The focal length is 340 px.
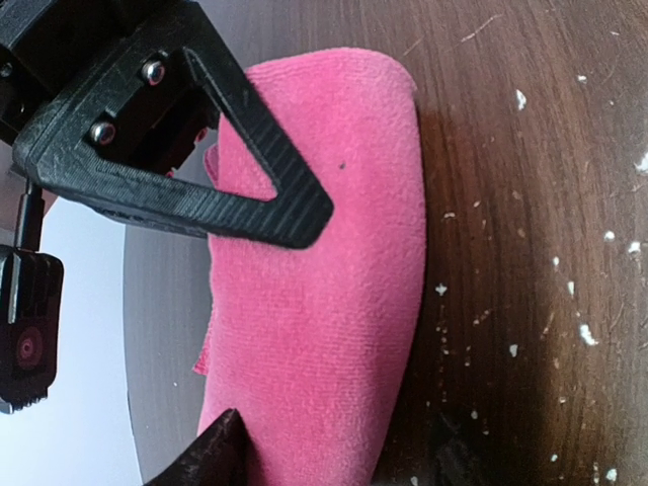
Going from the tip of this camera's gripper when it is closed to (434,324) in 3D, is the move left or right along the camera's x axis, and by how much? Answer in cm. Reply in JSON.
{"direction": "right", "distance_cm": 3.1}

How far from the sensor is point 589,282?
0.07 m

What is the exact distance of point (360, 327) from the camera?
79mm

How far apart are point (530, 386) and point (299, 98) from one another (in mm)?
99

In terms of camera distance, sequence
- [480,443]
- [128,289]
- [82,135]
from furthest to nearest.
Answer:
[128,289]
[480,443]
[82,135]

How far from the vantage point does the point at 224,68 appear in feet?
0.25

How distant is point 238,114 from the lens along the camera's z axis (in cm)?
7.9

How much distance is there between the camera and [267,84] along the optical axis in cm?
8.3

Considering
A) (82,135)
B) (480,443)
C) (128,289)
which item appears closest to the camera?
(82,135)

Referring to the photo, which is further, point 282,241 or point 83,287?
point 83,287

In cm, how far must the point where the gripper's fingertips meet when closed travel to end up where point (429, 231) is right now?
6.8

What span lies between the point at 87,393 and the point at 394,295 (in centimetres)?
57.4

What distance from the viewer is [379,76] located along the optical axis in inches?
3.26

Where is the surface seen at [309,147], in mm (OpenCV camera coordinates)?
(-6, -28, 85)

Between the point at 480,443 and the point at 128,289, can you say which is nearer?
the point at 480,443

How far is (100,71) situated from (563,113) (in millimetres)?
124

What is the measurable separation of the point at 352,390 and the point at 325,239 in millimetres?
37

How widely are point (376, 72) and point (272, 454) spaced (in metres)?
0.11

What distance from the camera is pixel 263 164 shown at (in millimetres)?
81

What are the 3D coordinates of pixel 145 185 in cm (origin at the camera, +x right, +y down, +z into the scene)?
(-4.4, -1.6, 7.1)

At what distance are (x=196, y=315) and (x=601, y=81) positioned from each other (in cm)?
25.9

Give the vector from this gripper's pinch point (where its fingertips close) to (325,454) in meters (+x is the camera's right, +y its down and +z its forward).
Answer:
(-0.003, -0.001, -0.015)

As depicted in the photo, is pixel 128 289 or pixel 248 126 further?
pixel 128 289

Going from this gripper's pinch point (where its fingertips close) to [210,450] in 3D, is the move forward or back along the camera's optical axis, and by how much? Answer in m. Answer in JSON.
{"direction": "back", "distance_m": 0.025}

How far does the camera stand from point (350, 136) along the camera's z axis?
84 mm

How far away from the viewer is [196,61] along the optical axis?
7.5cm

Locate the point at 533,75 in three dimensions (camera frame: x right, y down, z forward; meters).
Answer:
(0.060, -0.053, 0.080)
